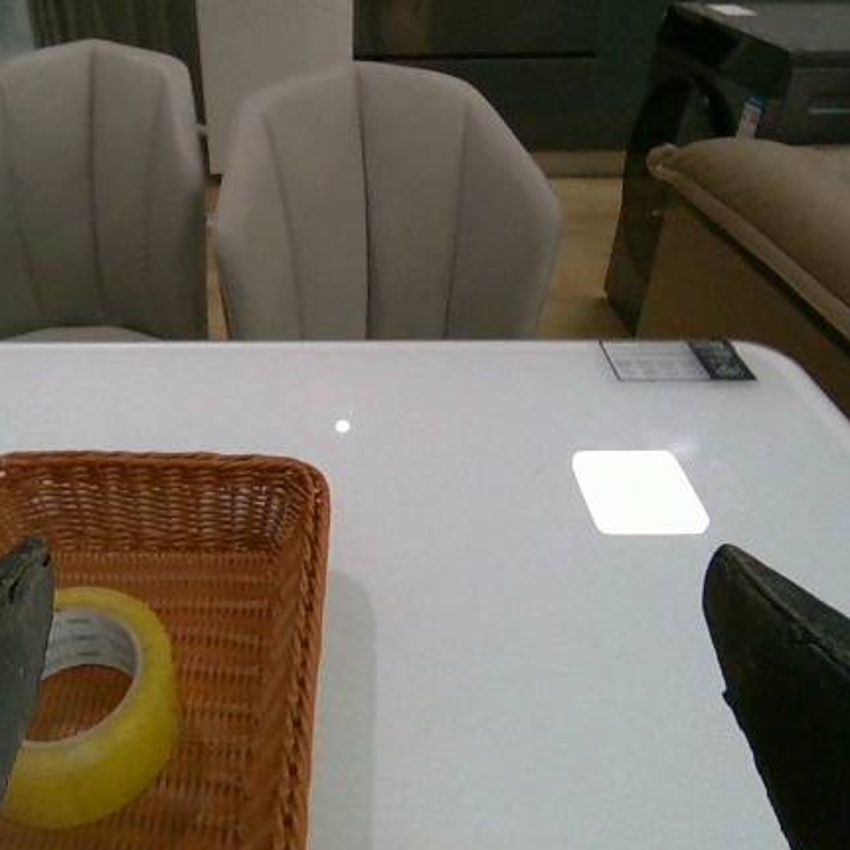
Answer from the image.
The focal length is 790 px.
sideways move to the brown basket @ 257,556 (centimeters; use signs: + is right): -4.8
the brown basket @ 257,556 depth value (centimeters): 53.6
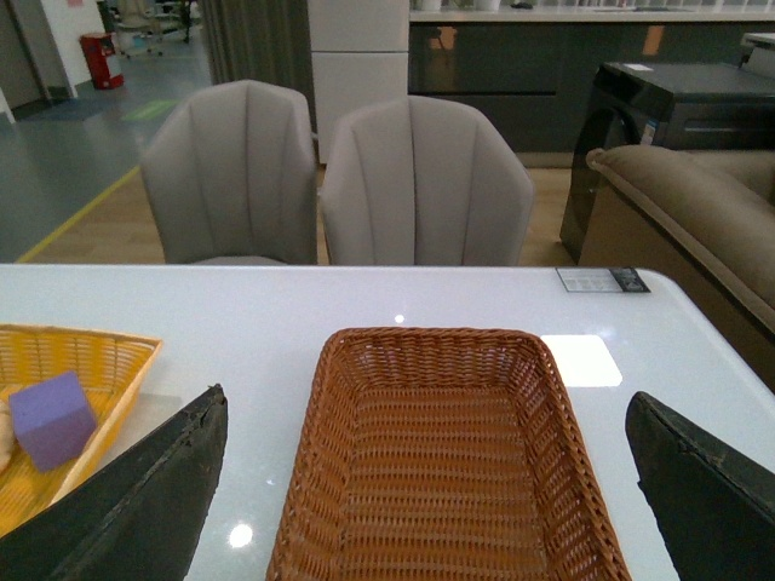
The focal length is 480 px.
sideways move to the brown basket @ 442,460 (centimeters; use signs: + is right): 4.6
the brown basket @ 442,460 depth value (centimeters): 47.7
